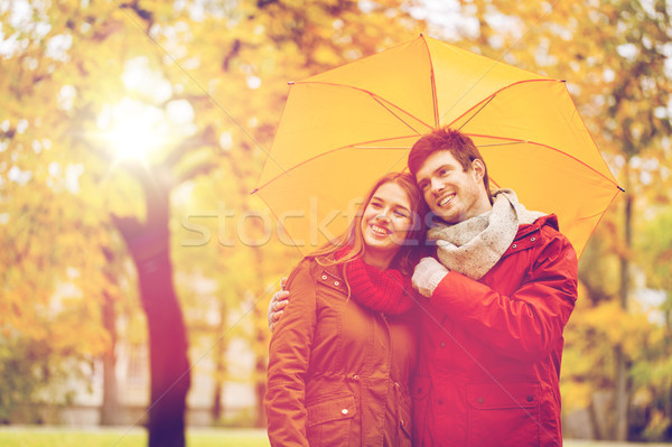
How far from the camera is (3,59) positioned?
20.6 ft

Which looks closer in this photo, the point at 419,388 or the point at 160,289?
the point at 419,388

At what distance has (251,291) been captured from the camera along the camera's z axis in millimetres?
15891

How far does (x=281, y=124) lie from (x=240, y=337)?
687 inches

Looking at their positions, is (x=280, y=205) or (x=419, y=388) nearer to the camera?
(x=419, y=388)

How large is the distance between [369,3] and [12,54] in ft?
12.4

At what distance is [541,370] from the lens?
100 inches

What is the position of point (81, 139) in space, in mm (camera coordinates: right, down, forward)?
(-3010, -992, 7082)

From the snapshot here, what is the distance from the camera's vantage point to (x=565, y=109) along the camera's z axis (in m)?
3.20

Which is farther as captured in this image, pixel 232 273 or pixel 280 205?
pixel 232 273

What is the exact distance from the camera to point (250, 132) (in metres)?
7.25

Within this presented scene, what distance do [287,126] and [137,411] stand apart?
2877 cm

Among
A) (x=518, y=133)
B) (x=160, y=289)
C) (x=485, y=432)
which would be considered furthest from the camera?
(x=160, y=289)

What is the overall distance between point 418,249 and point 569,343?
55.4 feet

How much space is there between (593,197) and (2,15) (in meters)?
5.80

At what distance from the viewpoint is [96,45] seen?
20.8 feet

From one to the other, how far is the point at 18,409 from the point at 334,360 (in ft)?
66.9

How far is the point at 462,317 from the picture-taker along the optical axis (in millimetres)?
2455

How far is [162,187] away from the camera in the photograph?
27.1 ft

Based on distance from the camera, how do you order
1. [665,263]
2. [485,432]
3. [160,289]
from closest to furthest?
1. [485,432]
2. [160,289]
3. [665,263]

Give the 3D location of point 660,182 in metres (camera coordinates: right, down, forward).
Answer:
(4.71, -0.60, 8.71)

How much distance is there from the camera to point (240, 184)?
8219mm

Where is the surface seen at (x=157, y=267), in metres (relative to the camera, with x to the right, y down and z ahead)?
(-2.48, 0.61, 8.31)
